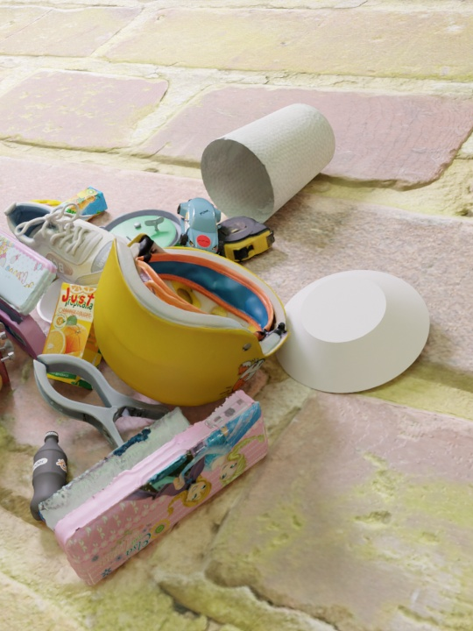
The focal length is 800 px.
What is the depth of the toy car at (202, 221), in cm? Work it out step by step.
Edges: (201, 197), (201, 249)
Physical span ≈ 6.9 cm
Apparent span = 249 - 197 = 52 px
Depth = focal length · physical span / apparent span = 800 · 6.9 / 52 = 106.2 cm
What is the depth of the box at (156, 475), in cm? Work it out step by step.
Edges: (62, 548), (258, 403)
Physical span ≈ 24.0 cm
Apparent span = √((258 - 62)² + (548 - 403)²) = 244 px
Depth = focal length · physical span / apparent span = 800 · 24.0 / 244 = 78.7 cm
